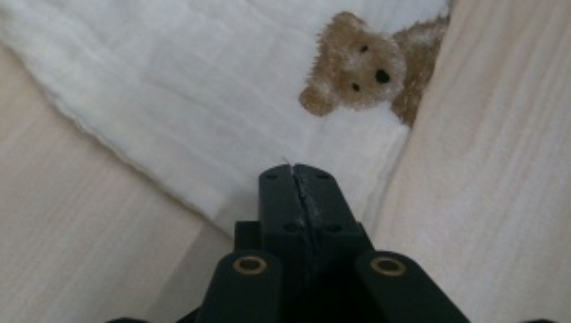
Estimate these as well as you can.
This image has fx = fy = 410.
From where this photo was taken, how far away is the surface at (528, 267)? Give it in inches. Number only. 4.7
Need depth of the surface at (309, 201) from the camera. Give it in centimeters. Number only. 9.0
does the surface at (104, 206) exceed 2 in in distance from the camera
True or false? true
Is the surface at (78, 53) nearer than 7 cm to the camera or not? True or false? false
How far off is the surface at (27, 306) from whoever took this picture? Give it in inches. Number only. 4.0
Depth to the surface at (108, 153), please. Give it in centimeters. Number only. 11.7
